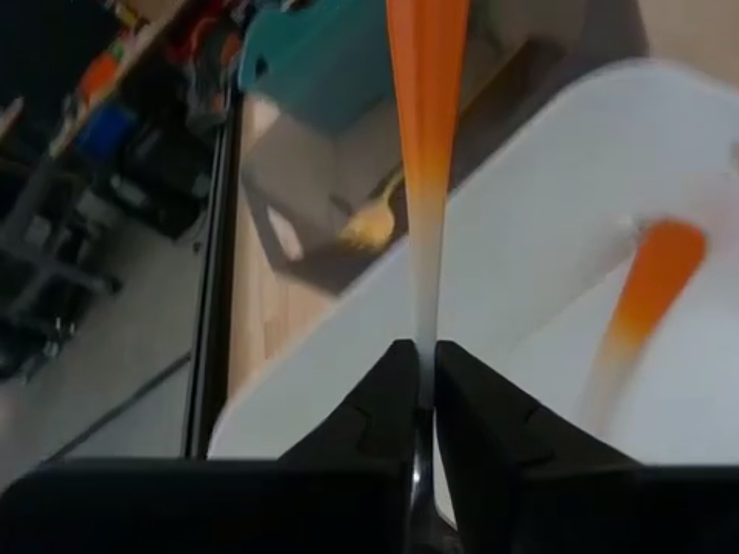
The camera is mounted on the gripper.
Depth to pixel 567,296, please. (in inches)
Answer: Approximately 7.9 in
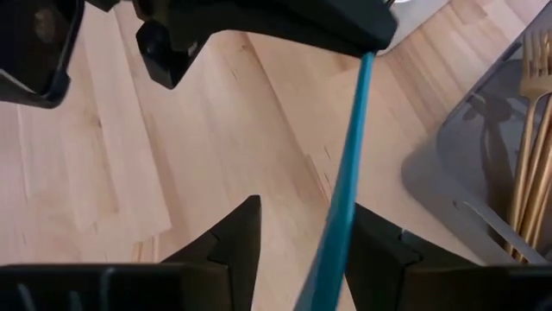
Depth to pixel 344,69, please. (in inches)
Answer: Approximately 11.4 in
